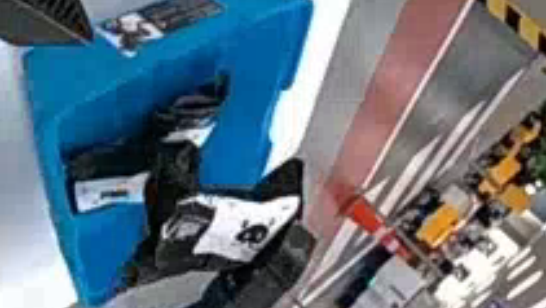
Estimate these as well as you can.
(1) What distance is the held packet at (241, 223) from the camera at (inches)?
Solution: 14.2 in.
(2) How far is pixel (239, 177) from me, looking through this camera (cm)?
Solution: 63.5 cm.
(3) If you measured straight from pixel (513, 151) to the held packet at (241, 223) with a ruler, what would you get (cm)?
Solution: 993.1 cm.
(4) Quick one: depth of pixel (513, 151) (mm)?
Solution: 9400 mm.
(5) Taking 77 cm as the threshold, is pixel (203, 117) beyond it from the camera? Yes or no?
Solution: No.
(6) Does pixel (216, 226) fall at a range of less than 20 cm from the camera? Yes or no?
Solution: No.
